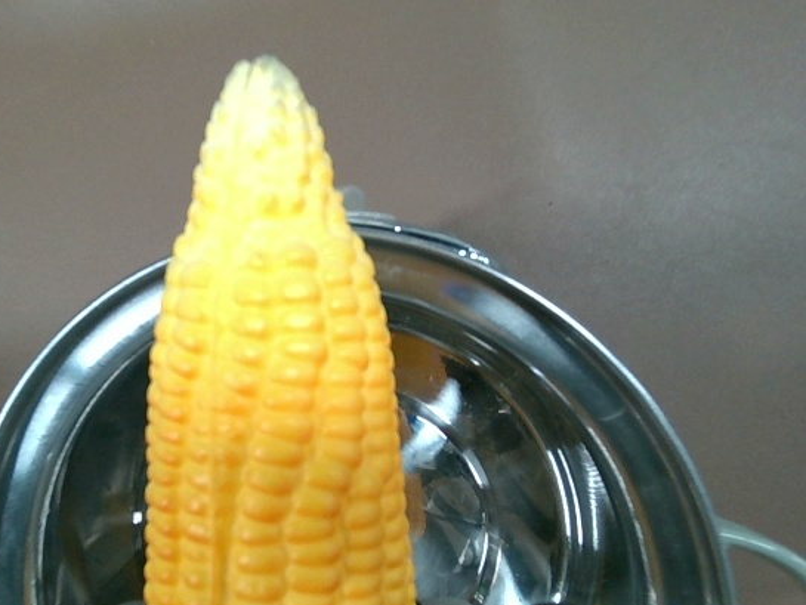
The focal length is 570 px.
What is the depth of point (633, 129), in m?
0.271
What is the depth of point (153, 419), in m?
0.095
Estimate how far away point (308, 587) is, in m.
0.088
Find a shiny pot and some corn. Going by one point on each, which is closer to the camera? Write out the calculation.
Shiny pot: pixel (570, 444), depth ≈ 17.5 cm
Corn: pixel (281, 444), depth ≈ 8.7 cm
Comparison: 8.7 < 17.5
Answer: corn
